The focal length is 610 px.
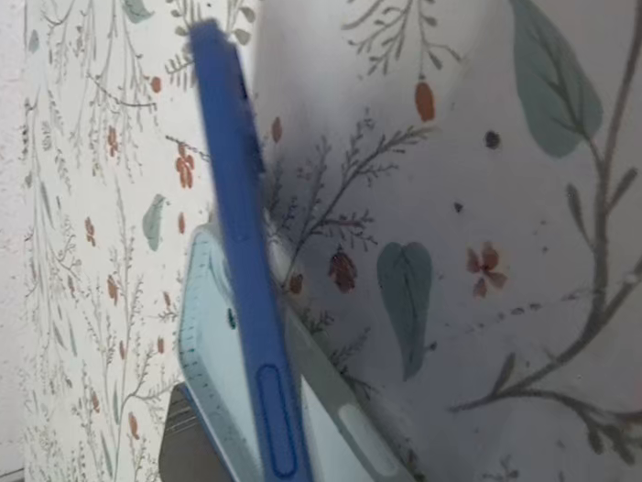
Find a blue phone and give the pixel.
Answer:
[251,273]

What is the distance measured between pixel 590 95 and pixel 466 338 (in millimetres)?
56

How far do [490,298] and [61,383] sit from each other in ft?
1.537

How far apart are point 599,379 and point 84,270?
0.356 m

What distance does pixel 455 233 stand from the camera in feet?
0.449

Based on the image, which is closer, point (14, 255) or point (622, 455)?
point (622, 455)

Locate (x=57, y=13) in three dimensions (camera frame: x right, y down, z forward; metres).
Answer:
(-0.149, -0.120, 0.356)

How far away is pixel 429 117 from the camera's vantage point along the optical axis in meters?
0.138

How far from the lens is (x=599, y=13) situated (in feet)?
0.342

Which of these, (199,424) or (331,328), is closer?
(331,328)

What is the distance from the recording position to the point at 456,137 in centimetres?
13.3

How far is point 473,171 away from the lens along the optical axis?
0.427 feet

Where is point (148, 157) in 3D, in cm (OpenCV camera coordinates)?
(-7.9, -3.5, 28.3)

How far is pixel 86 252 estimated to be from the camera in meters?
0.389

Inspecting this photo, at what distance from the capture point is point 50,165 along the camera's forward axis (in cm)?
42.1

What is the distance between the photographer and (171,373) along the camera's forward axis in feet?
0.993

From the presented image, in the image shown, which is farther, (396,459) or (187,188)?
(187,188)

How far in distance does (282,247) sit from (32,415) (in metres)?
0.566
